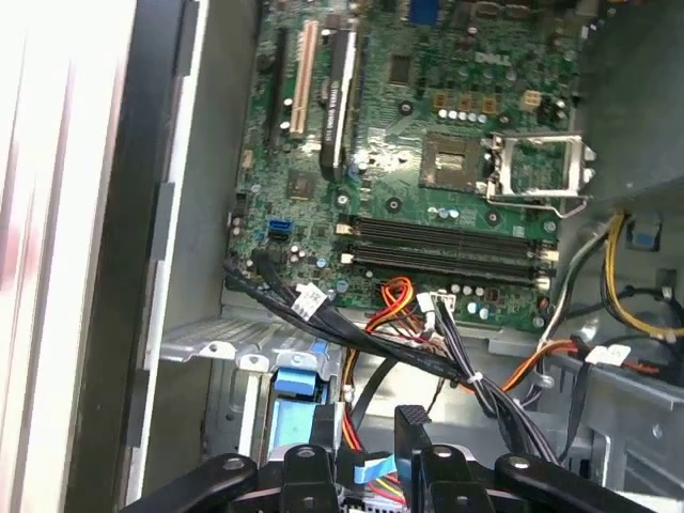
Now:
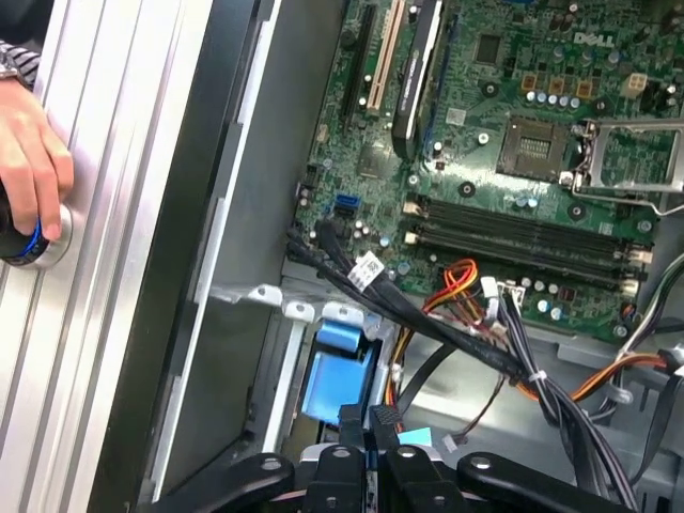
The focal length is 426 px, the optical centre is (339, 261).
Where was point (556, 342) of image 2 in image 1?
[486, 338]
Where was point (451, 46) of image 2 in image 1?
[366, 68]
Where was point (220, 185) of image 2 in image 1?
[158, 248]
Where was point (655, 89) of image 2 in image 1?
[547, 103]
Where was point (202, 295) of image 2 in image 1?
[152, 360]
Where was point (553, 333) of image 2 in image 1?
[483, 330]
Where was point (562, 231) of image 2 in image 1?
[482, 237]
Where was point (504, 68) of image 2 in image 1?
[417, 88]
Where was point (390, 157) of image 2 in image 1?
[318, 179]
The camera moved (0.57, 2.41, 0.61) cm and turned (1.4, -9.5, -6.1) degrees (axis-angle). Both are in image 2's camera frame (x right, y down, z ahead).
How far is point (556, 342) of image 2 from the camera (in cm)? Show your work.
Match in image 1: (486, 338)
Lens distortion: small
Corrected for the turn = (486, 338) rotated by (-1.4, 9.5, 6.1) degrees = (561, 375)
Shift in y = 375 - 342 = 33 px
Pixels from centre = 375 - 261 = 114 px
Depth = (focal length * move down - pixels from centre * move ahead) / shift = (426 * 2.41 - 114 * 0.61) / 33 = (1026.66 - 69.54) / 33 = 957.12 / 33 = 29.0 cm
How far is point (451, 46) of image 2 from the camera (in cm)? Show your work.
Match in image 1: (366, 68)
Lens distortion: small
Corrected for the turn = (366, 68) rotated by (-1.4, 9.5, 6.1) degrees = (458, 83)
Shift in y = 83 - 46 = 37 px
Pixels from centre = 83 - 261 = -178 px
Depth = (focal length * move down - pixels from centre * move ahead) / shift = (426 * 2.41 - (-178) * 0.61) / 37 = (1026.66 - (-108.58)) / 37 = 1135.24 / 37 = 30.7 cm
